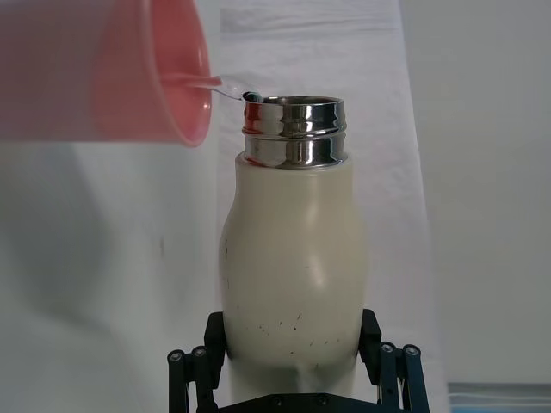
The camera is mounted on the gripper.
In this picture, how far from the camera is the thermos at x=293, y=268?
[A] 0.056 m
[B] 0.123 m
[C] 0.083 m
[D] 0.183 m

B

Less than 0.1 m from the camera: is that where pixel x=60, y=243 is?
[A] Yes
[B] No

B

pixel x=485, y=258 or pixel x=418, y=342 nearer to camera
[A] pixel x=418, y=342
[B] pixel x=485, y=258

A

Camera-to-pixel x=63, y=397 range?
[A] 0.316 m
[B] 0.174 m

B

distance from camera to pixel x=58, y=254?
[A] 0.175 m
[B] 0.124 m
[C] 0.088 m

A

So how far away from us is pixel x=156, y=163 in this picture?
[A] 0.497 m
[B] 0.296 m

B

